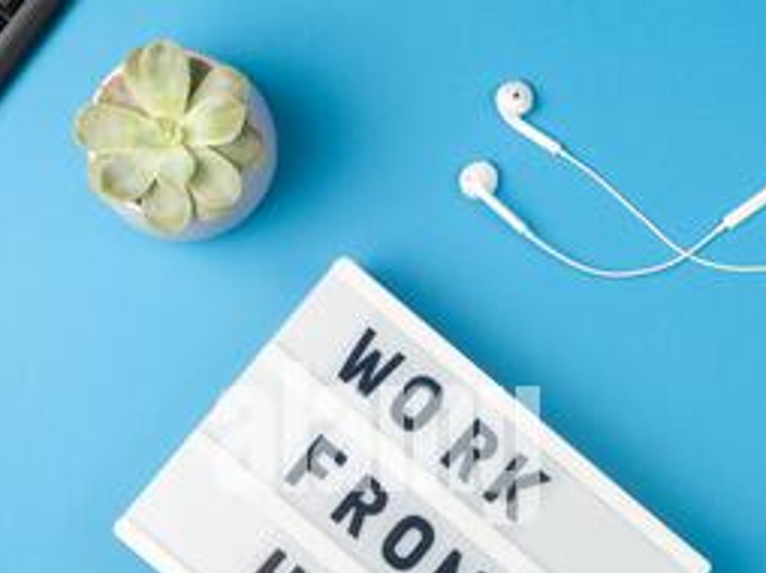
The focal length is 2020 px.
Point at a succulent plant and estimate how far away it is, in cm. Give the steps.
Position in the image: (170, 137)
Edges: (128, 58), (215, 218)
Size in pixels = √((215 − 128)² + (218 − 58)²) = 182 px
True size ≈ 7.2 cm
Depth = focal length × true size / size in pixels = 2020 × 7.2 / 182 = 79.9 cm
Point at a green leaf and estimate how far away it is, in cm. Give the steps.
Position in the image: (140, 173)
Edges: (88, 179), (194, 161)
Size in pixels = √((194 − 88)² + (179 − 161)²) = 108 px
True size ≈ 4.2 cm
Depth = focal length × true size / size in pixels = 2020 × 4.2 / 108 = 78.6 cm
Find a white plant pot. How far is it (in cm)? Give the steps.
Position in the image: (251, 179)
Edges: (152, 236), (269, 110)
Size in pixels = √((269 − 152)² + (236 − 110)²) = 172 px
True size ≈ 7.2 cm
Depth = focal length × true size / size in pixels = 2020 × 7.2 / 172 = 84.6 cm
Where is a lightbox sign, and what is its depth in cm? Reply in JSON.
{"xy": [411, 550], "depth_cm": 83.0}
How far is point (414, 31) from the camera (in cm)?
86.5
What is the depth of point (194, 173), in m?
0.801
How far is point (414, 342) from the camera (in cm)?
83.4
